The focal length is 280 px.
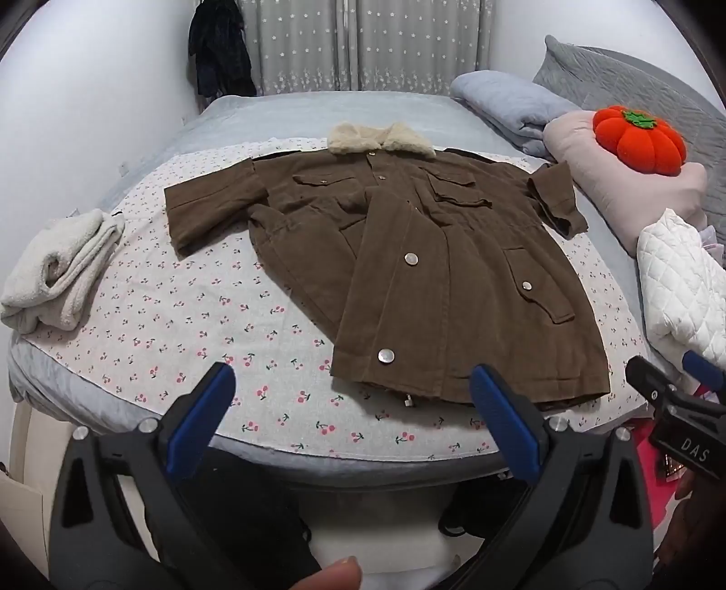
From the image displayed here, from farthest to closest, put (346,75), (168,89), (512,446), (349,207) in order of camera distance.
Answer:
(346,75) > (168,89) > (349,207) > (512,446)

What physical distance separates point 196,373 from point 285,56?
2.425 metres

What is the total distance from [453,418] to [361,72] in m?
2.487

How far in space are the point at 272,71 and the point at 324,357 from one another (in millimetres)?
2421

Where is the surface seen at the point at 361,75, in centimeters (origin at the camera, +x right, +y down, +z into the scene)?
(7.0, -180.0, 180.9)

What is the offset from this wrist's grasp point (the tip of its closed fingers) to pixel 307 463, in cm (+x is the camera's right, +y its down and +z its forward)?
(-4.0, 11.8, 8.2)

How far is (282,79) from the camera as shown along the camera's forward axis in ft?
5.756

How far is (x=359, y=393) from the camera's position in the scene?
9.85 inches

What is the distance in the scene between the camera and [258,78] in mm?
1707

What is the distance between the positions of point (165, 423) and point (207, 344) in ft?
0.826

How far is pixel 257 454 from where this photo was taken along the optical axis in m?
0.214

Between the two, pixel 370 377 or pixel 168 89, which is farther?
pixel 168 89

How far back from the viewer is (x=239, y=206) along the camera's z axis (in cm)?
40.3

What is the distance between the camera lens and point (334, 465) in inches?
8.35

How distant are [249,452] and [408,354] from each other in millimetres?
174

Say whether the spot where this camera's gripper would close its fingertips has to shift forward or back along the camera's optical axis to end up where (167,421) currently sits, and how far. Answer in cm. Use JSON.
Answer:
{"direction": "back", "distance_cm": 6.4}

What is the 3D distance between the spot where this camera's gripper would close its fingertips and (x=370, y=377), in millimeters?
101

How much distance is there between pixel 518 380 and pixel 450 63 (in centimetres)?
267.2

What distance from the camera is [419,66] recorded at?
1.770 m

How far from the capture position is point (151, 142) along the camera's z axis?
4.015ft

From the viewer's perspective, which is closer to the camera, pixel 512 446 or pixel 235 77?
pixel 512 446

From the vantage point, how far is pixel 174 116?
1.370 meters

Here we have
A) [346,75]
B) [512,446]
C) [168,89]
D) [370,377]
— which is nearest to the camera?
[512,446]

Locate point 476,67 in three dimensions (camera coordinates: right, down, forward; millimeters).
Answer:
(1127, -2050, 1749)

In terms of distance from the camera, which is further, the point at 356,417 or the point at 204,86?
the point at 204,86

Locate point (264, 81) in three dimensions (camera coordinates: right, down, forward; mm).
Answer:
(-732, -1741, 1736)

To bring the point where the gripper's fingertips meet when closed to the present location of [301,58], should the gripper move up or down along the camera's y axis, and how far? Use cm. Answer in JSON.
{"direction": "up", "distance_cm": 191.6}
